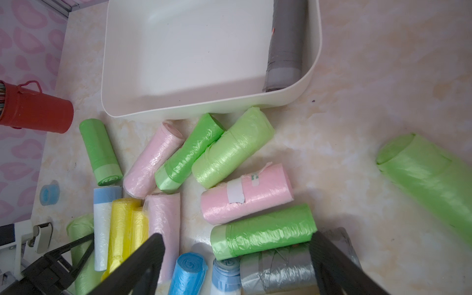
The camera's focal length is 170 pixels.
Could you check if the pale pink roll @ x=268, y=192 is to the left or right of the pink taped roll @ x=161, y=207 in this image?
(A) right (B) left
A
The green roll @ x=104, y=162 and the blue roll @ x=190, y=268: which one is farther from the gripper's fingertips?
(A) the green roll (B) the blue roll
A
Which direction in the image, down or up, should the blue roll @ x=190, y=268 be moved toward the pale pink roll @ x=268, y=192?
(A) up (B) down
A
in terms of distance from the camera, is the pale pink roll @ x=268, y=192 farther or closer than the green roll @ x=104, y=162?
(A) farther (B) closer
B
From the blue roll @ x=190, y=268, is the pink taped roll @ x=161, y=207 down or up in the frame?
(A) down (B) up
B
